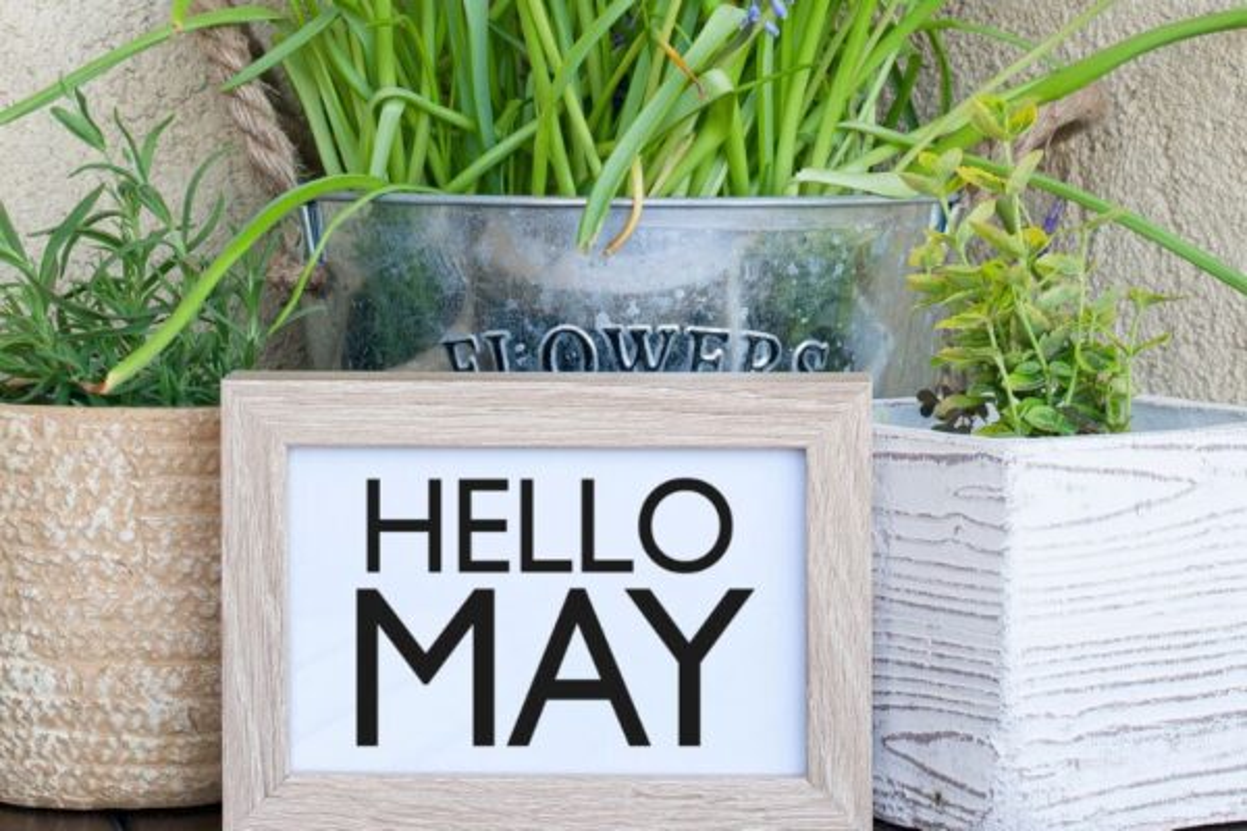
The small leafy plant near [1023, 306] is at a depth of 839 mm.
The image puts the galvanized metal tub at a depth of 893 mm.
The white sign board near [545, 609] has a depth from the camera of 817 mm.
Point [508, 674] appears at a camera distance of 820 mm.
